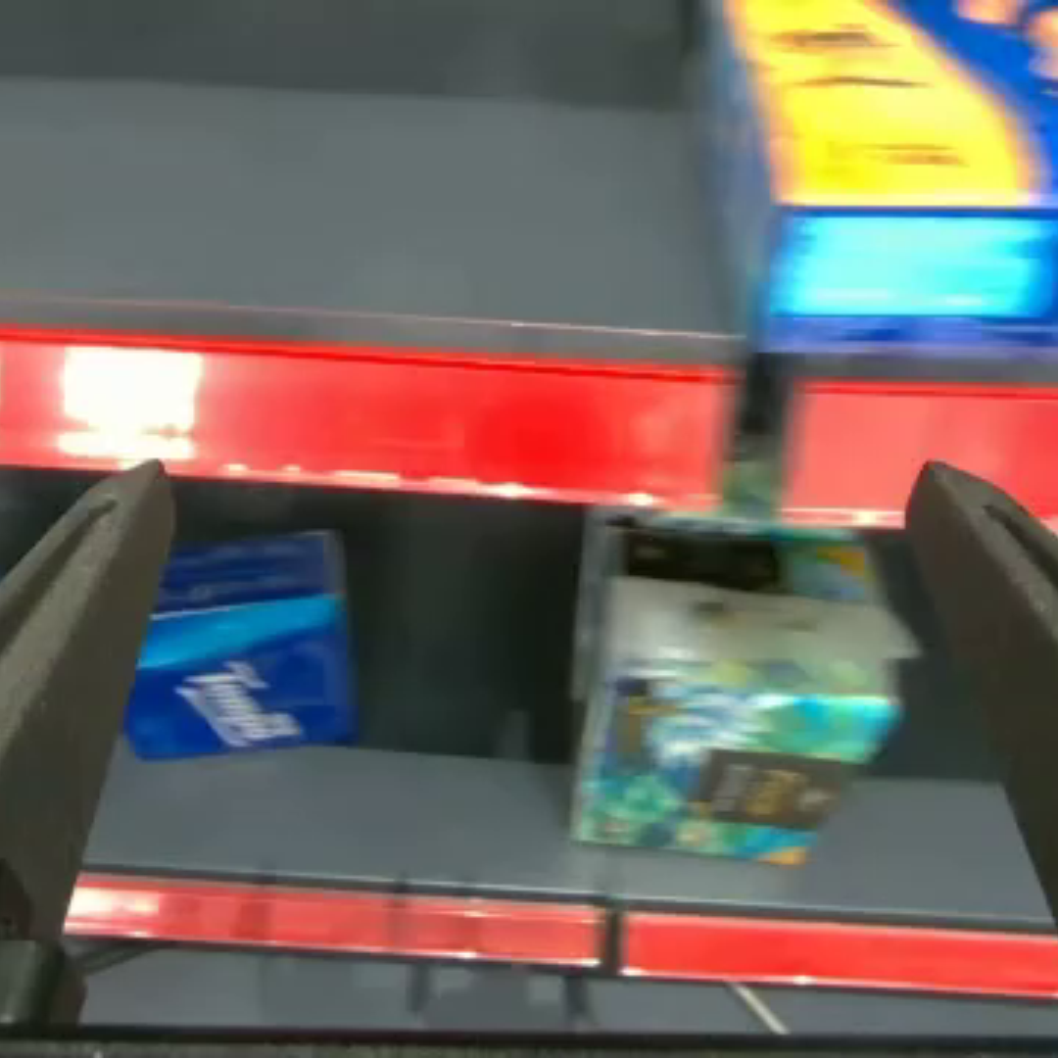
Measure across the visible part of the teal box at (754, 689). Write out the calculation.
Actual span: about 14.2 cm
Edges: (587, 680), (901, 698)
Span in pixels = sqrt((901 - 587)^2 + (698 - 680)^2) = 315 px
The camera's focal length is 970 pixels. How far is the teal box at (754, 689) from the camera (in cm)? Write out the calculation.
Depth = focal length * actual span / span in pixels = 970 * 14.2 / 315 = 43.7 cm
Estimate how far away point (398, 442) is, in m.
0.267
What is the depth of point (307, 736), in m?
0.628
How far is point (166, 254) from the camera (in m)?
0.284
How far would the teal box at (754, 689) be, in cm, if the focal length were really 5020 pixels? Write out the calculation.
Depth = focal length * actual span / span in pixels = 5020 * 14.2 / 315 = 226.3 cm
